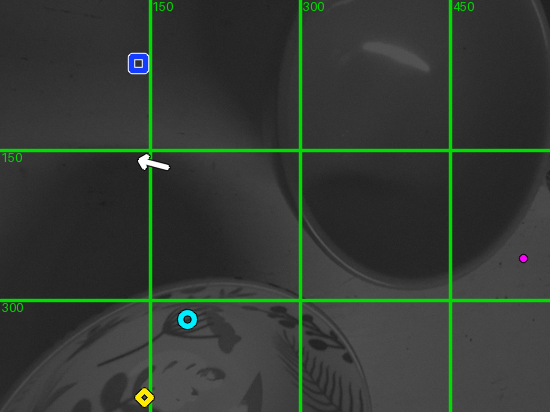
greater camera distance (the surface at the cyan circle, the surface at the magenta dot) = surface at the magenta dot
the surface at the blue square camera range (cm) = 19.1
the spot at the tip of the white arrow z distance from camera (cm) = 19.7
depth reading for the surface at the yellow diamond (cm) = 20.3
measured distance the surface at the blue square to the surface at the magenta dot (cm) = 20.7
